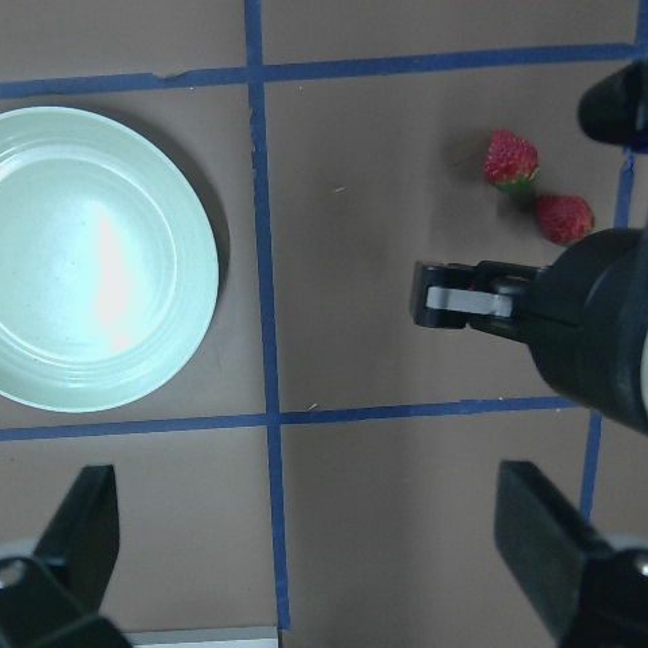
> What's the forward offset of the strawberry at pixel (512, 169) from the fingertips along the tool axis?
Approximately 248 millimetres
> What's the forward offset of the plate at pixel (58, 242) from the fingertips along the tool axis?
Approximately 269 millimetres
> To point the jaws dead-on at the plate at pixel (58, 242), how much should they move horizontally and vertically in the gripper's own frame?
151 millimetres to the left / 37 millimetres up
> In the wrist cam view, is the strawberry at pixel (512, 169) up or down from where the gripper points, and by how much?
83 millimetres up
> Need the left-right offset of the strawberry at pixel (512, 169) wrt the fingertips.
135 millimetres to the right
